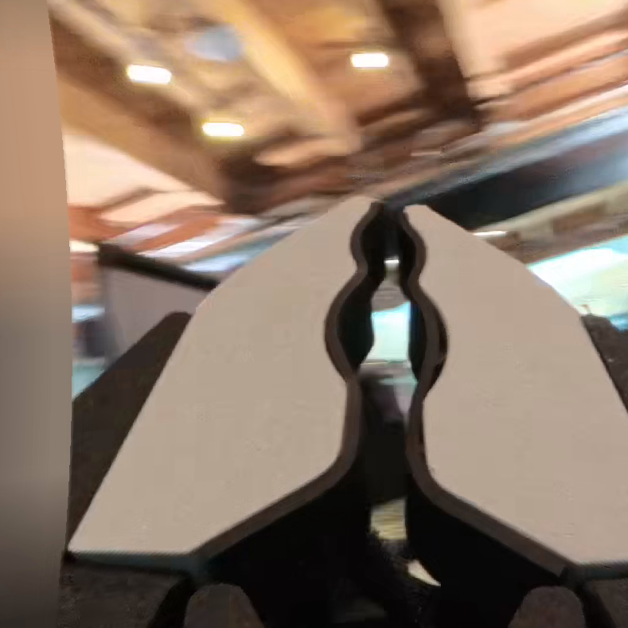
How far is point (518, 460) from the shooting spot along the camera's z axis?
0.073m

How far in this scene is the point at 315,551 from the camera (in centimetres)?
7.5

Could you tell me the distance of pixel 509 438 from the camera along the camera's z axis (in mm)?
75

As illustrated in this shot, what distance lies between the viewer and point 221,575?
0.067 m

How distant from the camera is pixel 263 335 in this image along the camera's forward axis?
9.2cm

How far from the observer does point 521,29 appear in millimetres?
4338

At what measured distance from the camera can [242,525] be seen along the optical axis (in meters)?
0.069

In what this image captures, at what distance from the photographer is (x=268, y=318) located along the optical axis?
0.313ft
